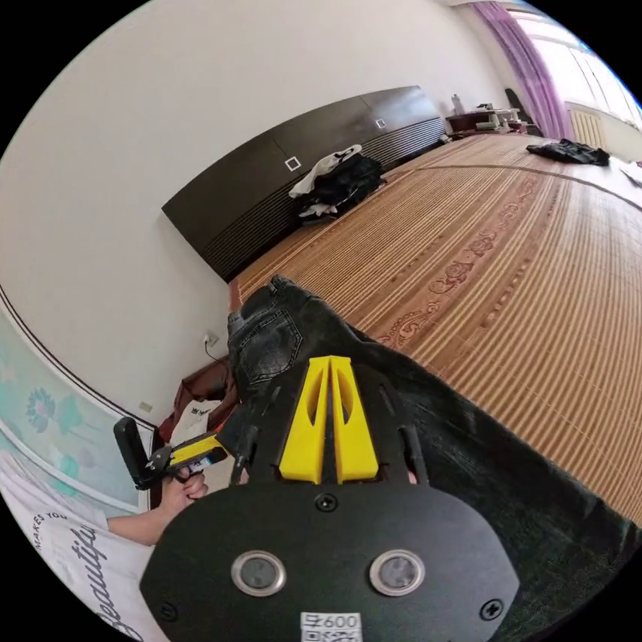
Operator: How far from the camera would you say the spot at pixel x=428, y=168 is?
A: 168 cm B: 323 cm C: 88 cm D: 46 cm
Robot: C
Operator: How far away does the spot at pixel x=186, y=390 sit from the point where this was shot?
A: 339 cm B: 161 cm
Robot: B
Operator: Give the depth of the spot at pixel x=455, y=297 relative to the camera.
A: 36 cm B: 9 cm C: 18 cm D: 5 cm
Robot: A
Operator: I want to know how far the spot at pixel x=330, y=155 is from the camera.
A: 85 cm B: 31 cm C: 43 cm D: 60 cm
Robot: A
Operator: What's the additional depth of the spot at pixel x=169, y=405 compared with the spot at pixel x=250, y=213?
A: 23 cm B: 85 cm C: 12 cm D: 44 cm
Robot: D
